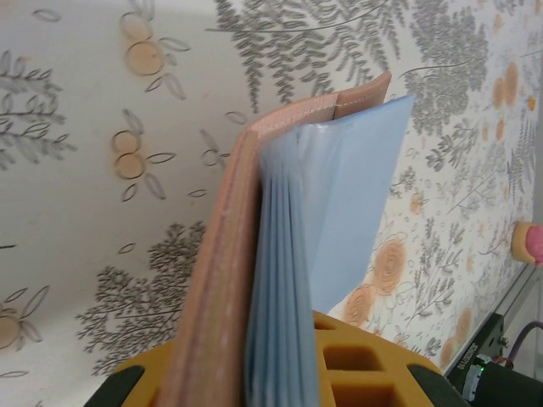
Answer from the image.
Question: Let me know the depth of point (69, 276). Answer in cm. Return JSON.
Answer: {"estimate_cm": 10.5}

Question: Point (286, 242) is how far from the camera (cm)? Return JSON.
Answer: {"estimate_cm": 6.4}

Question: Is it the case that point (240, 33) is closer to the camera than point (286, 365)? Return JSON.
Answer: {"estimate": false}

